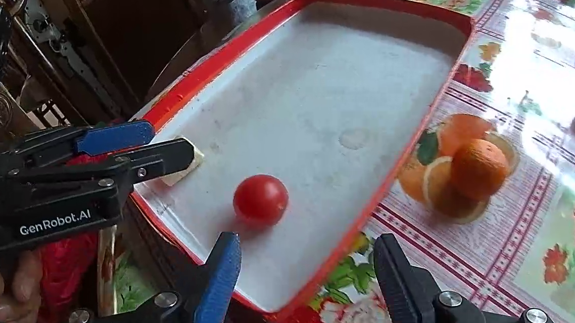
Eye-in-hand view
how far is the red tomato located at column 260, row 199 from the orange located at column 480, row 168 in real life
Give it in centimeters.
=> 12.6 cm
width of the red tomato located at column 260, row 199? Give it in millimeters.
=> 34 mm
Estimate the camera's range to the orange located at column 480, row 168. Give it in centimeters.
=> 15.4 cm
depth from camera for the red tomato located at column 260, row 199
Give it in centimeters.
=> 17.6 cm
